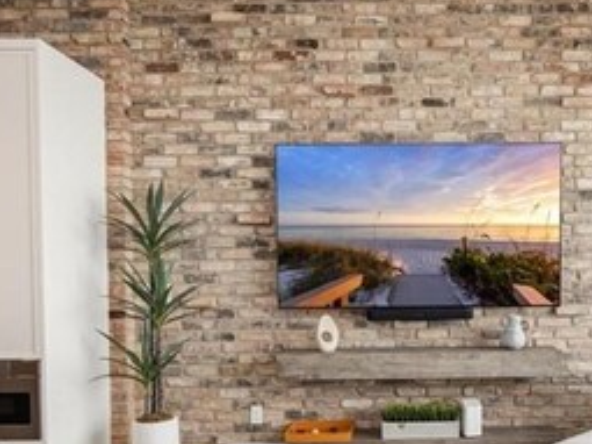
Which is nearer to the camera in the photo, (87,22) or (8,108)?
(8,108)

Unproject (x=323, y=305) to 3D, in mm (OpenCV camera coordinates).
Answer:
(202, 551, 4219)

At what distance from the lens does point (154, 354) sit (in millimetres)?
4056

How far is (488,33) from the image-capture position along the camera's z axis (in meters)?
4.20

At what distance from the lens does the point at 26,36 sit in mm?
4656

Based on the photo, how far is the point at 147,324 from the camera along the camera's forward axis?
13.7 ft

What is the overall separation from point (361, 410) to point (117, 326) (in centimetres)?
166

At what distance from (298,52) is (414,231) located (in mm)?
1367

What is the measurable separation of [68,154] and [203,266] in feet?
3.26

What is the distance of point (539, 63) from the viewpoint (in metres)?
4.13

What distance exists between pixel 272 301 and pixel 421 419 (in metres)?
1.24

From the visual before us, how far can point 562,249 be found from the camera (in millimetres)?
4001

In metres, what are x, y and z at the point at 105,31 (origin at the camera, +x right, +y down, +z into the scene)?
(-1.13, -1.16, 4.60)

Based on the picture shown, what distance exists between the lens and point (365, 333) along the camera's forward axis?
419cm

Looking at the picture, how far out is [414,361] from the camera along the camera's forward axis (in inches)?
152

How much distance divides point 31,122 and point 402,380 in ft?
8.42

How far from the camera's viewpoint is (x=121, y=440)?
4384 millimetres

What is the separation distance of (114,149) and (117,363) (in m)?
1.36

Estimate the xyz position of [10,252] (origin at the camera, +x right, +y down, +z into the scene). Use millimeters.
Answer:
(-1470, 191, 3843)
